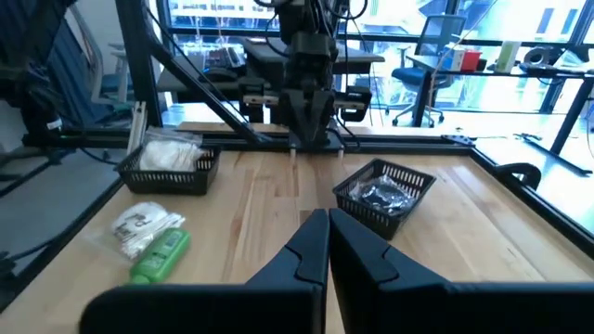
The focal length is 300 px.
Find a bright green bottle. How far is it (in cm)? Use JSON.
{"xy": [151, 269], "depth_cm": 34.1}
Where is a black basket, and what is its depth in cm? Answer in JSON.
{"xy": [415, 181], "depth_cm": 51.9}
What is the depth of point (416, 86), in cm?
300.9
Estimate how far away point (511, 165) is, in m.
0.595
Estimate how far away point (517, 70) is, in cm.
214.0
